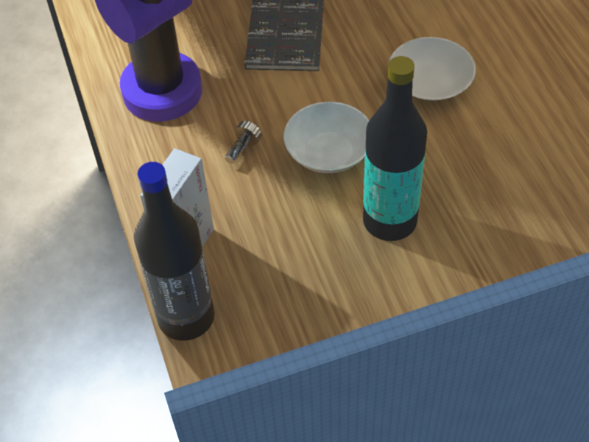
In this image, the depth of point (x=144, y=43) is roughly one hundred forty-one centimetres.
Relative to the camera, the bottle near (x=172, y=260) sits at a depth of one hundred fourteen centimetres.
Measured from the camera, the bowl near (x=327, y=136) is one hundred forty-eight centimetres away.
The depth of point (x=448, y=189) is one hundred forty-two centimetres.
Seen from the camera, point (x=440, y=364) lies at a depth of eighty-seven centimetres.
